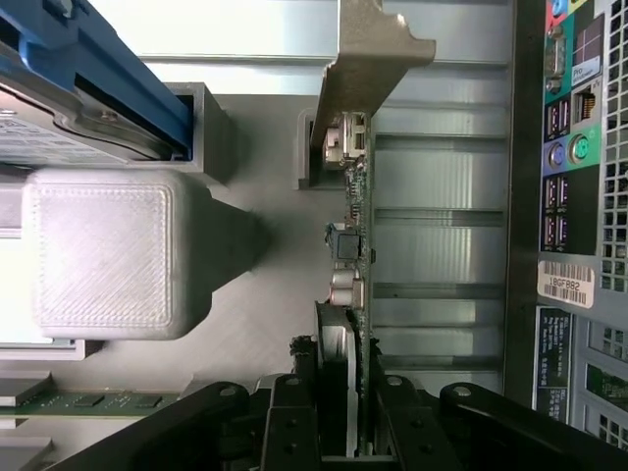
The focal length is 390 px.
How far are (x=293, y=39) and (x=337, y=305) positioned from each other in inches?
5.70

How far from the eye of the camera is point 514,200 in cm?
19.1

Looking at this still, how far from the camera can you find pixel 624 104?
0.141 m

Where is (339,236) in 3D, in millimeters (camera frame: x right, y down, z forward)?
(9, -1, 140)

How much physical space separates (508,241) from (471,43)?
4.21 inches

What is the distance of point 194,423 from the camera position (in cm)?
8.8

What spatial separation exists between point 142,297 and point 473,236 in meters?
0.185

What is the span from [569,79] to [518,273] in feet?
0.300

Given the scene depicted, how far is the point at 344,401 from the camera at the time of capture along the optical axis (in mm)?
121

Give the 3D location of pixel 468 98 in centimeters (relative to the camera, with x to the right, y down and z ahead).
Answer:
(8.3, -7.6, 20.5)

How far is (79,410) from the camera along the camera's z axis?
0.588 feet

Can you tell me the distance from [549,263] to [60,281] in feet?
0.642

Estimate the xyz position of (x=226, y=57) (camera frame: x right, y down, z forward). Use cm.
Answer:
(-4.6, -9.8, 20.5)

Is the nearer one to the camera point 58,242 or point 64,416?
point 58,242

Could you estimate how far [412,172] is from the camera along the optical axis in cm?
20.6

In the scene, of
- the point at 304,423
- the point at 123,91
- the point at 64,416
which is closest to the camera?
the point at 304,423

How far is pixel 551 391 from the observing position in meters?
0.192

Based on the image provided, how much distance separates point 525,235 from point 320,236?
10.3 cm

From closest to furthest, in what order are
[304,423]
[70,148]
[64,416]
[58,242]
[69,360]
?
[58,242]
[304,423]
[70,148]
[64,416]
[69,360]

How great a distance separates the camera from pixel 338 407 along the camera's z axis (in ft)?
0.396

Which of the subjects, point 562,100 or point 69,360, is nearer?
point 562,100

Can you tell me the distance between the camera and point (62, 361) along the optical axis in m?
0.200

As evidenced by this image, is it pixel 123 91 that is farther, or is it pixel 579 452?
pixel 123 91
